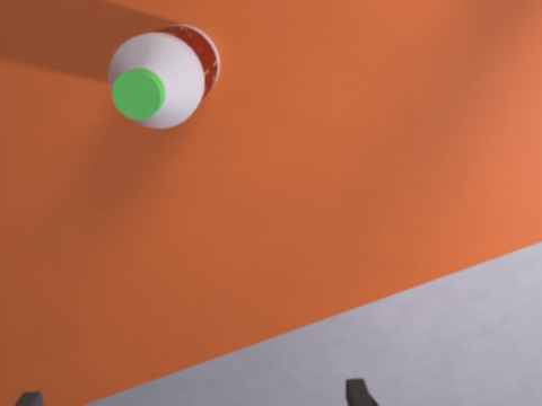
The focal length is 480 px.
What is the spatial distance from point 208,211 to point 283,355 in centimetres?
97.8

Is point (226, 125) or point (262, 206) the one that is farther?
point (262, 206)

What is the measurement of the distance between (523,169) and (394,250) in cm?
14.6

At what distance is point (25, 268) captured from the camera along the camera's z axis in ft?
1.711

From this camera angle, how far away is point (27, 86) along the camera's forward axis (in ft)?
1.442

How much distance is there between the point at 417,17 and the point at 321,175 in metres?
0.163

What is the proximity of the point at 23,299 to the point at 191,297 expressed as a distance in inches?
7.59

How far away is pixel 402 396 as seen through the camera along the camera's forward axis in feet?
4.621

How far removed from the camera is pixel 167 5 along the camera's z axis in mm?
408

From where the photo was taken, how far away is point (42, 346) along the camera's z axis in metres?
0.566

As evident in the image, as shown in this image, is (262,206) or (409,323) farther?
(409,323)

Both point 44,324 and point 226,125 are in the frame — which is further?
point 44,324

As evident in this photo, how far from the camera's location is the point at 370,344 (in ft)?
4.376

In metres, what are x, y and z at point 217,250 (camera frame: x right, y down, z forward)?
(-0.057, 0.051, 0.505)

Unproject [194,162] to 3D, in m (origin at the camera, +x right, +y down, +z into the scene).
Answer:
(-0.075, -0.039, 0.466)

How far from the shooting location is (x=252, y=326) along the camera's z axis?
544 mm

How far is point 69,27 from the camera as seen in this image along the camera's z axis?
418 millimetres
